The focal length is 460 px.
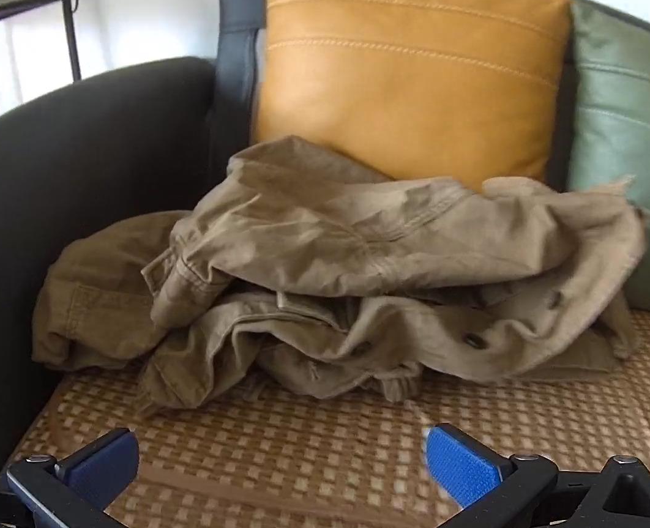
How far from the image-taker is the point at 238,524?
0.272m

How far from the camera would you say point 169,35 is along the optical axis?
0.779m

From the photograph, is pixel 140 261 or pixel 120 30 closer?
pixel 140 261

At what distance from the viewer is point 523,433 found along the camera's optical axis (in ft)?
1.136

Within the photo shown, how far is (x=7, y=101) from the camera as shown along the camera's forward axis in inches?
35.26

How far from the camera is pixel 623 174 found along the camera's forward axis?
0.504 m

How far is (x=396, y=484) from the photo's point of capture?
0.306 metres

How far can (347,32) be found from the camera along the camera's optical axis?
531 millimetres

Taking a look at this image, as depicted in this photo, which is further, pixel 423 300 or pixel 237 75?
pixel 237 75

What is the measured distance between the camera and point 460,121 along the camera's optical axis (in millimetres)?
520

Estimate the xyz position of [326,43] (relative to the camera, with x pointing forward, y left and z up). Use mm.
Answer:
(543, -7, 287)

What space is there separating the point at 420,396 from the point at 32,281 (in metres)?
0.374

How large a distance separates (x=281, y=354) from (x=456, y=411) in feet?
0.521

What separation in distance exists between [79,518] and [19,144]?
0.433 meters

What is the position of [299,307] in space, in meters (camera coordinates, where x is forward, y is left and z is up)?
(0.339, 0.019, -0.032)

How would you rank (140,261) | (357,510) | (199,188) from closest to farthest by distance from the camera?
1. (357,510)
2. (140,261)
3. (199,188)

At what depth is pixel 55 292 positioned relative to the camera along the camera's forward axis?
35.5 centimetres

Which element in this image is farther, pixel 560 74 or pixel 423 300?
pixel 560 74

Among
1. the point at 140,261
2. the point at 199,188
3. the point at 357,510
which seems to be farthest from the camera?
the point at 199,188

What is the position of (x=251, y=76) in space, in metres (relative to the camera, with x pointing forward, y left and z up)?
(0.671, 0.109, 0.297)

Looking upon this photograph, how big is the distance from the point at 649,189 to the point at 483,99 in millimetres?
258

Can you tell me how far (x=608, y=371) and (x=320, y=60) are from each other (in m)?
0.499

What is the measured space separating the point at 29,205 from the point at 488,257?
420mm
